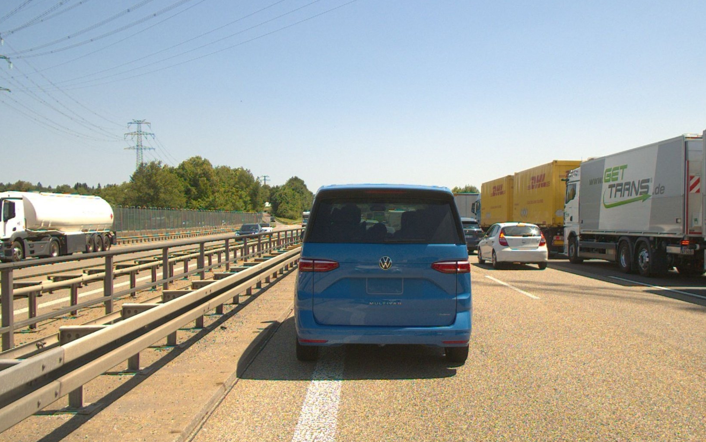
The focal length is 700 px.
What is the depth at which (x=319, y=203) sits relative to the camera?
7.12 meters

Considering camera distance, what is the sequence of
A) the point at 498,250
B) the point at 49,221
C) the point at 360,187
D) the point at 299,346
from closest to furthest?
1. the point at 360,187
2. the point at 299,346
3. the point at 498,250
4. the point at 49,221

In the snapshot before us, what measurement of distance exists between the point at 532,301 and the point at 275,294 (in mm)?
4991

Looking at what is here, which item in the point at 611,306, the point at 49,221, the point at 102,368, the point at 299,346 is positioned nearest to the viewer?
the point at 102,368

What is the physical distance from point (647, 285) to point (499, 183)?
24222 millimetres

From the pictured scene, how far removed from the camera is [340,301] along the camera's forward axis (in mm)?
6948

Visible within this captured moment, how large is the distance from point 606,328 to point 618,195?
12.9 m

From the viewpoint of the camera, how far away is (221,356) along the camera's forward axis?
7.44 m

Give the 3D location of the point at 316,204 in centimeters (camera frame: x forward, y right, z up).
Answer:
(721, -37, 16)

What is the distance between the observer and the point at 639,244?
68.2ft

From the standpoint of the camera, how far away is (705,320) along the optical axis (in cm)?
1081

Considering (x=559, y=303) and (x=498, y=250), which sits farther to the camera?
(x=498, y=250)

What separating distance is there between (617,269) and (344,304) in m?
18.0

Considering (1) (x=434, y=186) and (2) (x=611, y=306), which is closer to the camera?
(1) (x=434, y=186)

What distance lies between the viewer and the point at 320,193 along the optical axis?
23.1 feet

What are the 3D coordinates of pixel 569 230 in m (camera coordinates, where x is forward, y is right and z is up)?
(26.99, 8.48, -0.37)

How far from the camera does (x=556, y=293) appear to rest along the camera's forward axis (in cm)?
1508

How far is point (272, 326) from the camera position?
31.2ft

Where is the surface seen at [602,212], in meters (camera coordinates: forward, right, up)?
(23.30, 8.42, 0.25)

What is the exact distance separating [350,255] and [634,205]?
16.1 m

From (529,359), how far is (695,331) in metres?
3.42

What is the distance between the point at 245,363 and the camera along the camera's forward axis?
23.4 feet

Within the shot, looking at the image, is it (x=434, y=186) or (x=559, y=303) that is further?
(x=559, y=303)
